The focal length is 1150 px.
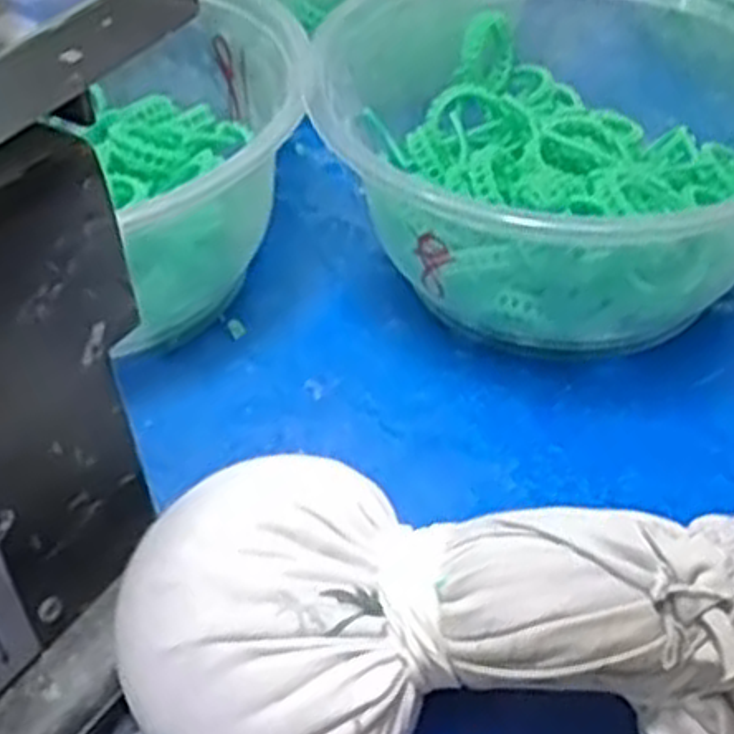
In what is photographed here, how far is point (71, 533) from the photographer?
0.220 meters

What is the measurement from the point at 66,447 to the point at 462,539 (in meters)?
0.074

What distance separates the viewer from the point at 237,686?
7.66 inches

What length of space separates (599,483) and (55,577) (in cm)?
12.4

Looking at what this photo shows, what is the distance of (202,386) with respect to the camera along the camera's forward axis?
30.0 centimetres

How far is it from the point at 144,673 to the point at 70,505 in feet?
0.119

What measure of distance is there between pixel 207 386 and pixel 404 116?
9.7 centimetres

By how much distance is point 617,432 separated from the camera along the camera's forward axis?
0.278 metres

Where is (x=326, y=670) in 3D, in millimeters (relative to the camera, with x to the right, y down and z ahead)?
(-7, 53, 198)

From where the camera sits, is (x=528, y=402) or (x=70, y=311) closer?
(x=70, y=311)

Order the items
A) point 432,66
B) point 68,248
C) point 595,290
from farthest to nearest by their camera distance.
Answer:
point 432,66 → point 595,290 → point 68,248

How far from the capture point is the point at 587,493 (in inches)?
10.46

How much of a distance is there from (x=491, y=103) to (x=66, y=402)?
156 mm

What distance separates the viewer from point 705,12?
0.323 meters

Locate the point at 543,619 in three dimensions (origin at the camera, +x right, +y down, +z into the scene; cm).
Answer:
(3.0, 4.3, 19.3)

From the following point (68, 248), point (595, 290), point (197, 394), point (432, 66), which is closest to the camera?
point (68, 248)

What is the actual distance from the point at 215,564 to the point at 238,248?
0.399 feet

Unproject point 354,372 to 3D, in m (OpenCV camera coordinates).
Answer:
(-0.003, 0.002, 0.300)

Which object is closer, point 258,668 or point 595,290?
point 258,668

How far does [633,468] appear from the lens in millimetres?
268

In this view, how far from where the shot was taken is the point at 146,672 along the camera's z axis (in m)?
0.201

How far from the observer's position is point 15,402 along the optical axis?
0.192m
